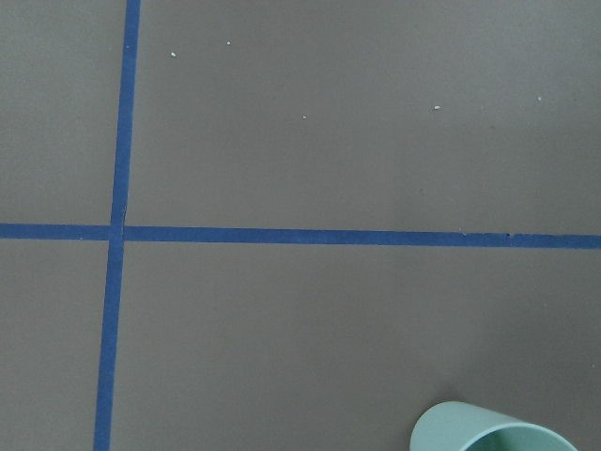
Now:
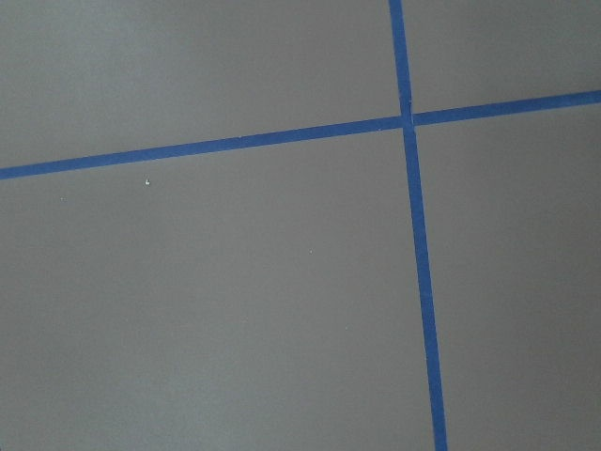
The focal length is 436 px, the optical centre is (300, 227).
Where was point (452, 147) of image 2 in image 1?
[165, 272]
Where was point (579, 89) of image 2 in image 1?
[315, 226]
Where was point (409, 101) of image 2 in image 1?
[125, 209]
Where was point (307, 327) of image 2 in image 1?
out of view
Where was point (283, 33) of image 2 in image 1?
out of view
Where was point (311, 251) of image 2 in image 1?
out of view
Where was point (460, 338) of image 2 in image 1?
out of view
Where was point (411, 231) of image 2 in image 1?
[100, 370]
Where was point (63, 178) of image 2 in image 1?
out of view
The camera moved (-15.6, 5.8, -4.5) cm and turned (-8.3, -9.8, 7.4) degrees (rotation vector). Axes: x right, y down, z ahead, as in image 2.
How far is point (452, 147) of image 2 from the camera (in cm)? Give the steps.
Match in image 1: (165, 272)
Lens distortion: small
With the camera's turn undone = (165, 272) rotated by (8.3, 9.8, -7.4) degrees = (246, 220)
Disparity in x = 246 − 452 = -206 px
Pixels from centre = 246 − 300 = -54 px
Depth = (focal length × move right − pixels from centre × move ahead) / disparity = (436 × (-15.6) − (-54) × (-4.5)) / (-206) = (-6801.6 − 243) / (-206) = -7044.6 / (-206) = 34.2 cm
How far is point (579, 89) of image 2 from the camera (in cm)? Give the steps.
Match in image 1: (315, 226)
Lens distortion: small
With the camera's turn undone = (315, 226) rotated by (8.3, 9.8, -7.4) degrees = (387, 155)
Disparity in x = 387 − 579 = -192 px
Pixels from centre = 387 − 300 = 87 px
Depth = (focal length × move right − pixels from centre × move ahead) / disparity = (436 × (-15.6) − 87 × (-4.5)) / (-192) = (-6801.6 − (-391.5)) / (-192) = -6410.1 / (-192) = 33.4 cm
